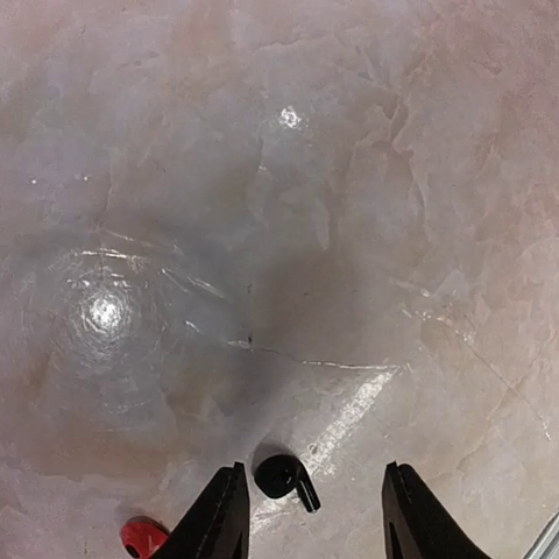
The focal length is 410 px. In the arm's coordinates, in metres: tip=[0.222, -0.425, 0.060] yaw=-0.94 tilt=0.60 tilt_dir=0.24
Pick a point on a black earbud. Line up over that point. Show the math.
Black earbud: at (283, 479)
Going straight down, the gripper lands at: (276, 429)
Offset right in the image: about 0.000 m
Offset up in the image: about -0.019 m
Image right, in the arm's axes = (cos(yaw), sin(yaw)) = (cos(-0.94), sin(-0.94)) = (0.590, -0.808)
Image up, in the arm's axes = (-sin(yaw), cos(yaw)) = (0.808, 0.590)
Move = offset right * image right + offset up * image up = 0.000 * (0.590, -0.808) + (-0.019) * (0.808, 0.590) = (-0.015, -0.011) m
New position = tip + move = (0.222, -0.425) + (-0.015, -0.011) = (0.207, -0.436) m
Length of the move = sqrt((-0.015)^2 + (-0.011)^2) = 0.019 m
Lined up before moving (within 0.02 m)? 0.019 < 0.02, so yes
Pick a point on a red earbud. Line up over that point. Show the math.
Red earbud: at (143, 536)
Going straight down, the gripper lands at: (276, 429)
Offset right in the image: about -0.053 m
Offset up in the image: about -0.038 m
Image right, in the arm's axes = (cos(yaw), sin(yaw)) = (cos(-0.94), sin(-0.94)) = (0.590, -0.808)
Image up, in the arm's axes = (-sin(yaw), cos(yaw)) = (0.808, 0.590)
Move = offset right * image right + offset up * image up = -0.053 * (0.590, -0.808) + (-0.038) * (0.808, 0.590) = (-0.062, 0.020) m
New position = tip + move = (0.222, -0.425) + (-0.062, 0.020) = (0.160, -0.405) m
Length of the move = sqrt((-0.062)^2 + 0.020^2) = 0.065 m
Lined up before moving (within 0.02 m)? 0.065 >= 0.02, so no
